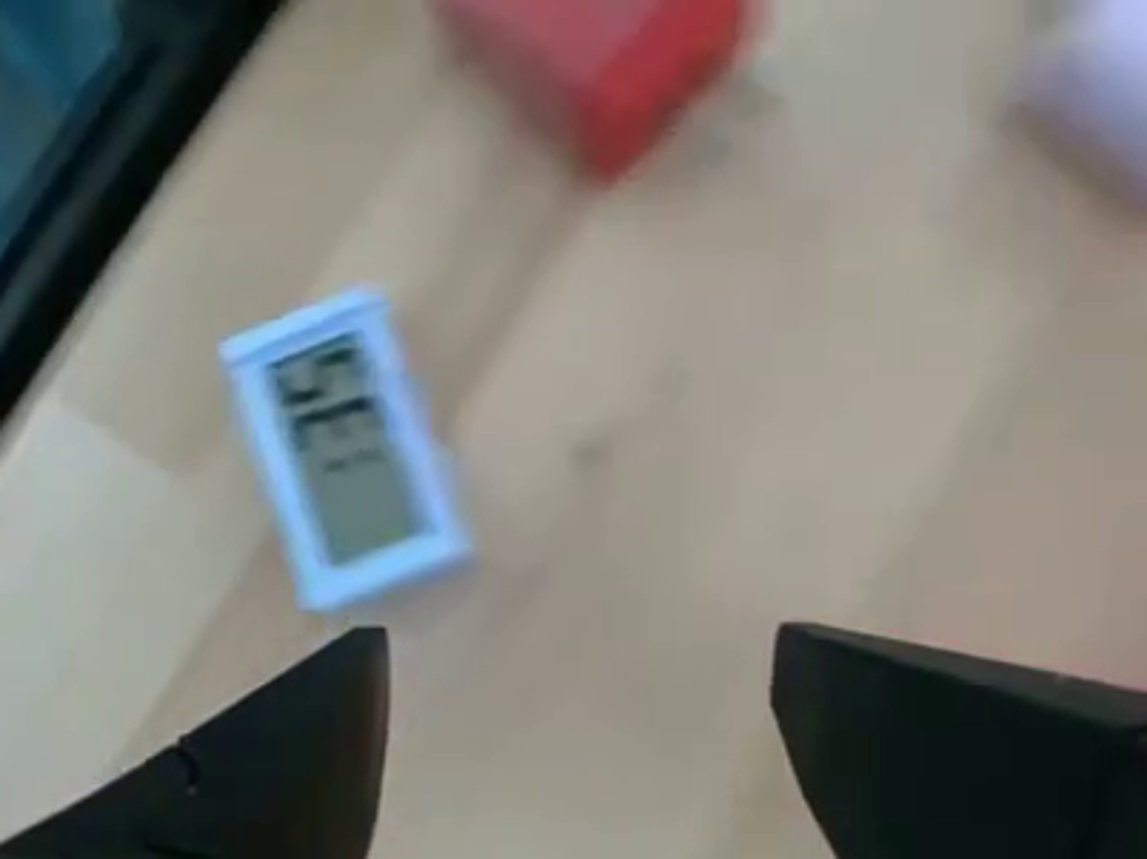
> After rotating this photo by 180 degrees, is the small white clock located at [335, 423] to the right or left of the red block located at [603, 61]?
right
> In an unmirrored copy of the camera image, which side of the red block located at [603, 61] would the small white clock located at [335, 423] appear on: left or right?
left
